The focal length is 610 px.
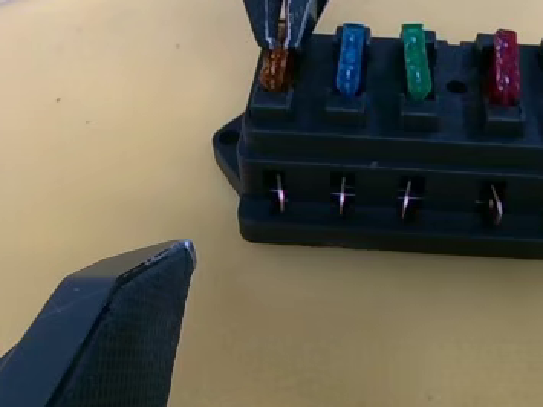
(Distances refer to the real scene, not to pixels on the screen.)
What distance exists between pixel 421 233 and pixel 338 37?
4.8 cm

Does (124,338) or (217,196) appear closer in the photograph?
(124,338)

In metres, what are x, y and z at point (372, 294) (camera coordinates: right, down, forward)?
(0.022, 0.020, 0.131)

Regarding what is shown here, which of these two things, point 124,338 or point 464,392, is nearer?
point 124,338

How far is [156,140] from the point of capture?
16.6 cm

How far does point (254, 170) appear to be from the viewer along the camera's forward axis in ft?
0.43

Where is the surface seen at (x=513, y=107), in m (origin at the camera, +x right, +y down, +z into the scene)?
(0.050, -0.020, 0.119)

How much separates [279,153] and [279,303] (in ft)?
0.11

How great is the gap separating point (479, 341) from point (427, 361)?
0.49 inches

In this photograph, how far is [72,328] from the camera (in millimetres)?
70

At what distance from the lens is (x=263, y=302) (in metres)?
0.13

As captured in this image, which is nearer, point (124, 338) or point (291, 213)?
point (124, 338)

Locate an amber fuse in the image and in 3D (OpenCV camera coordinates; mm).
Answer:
[277, 71], at (1, -28, 127)

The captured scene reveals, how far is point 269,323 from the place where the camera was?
12.8 cm

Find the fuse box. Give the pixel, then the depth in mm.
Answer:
(451, 170), 124 mm

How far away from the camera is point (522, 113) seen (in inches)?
4.65

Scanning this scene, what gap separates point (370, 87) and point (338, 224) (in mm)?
31

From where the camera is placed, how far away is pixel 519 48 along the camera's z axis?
0.14 metres

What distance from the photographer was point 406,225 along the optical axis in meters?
0.13
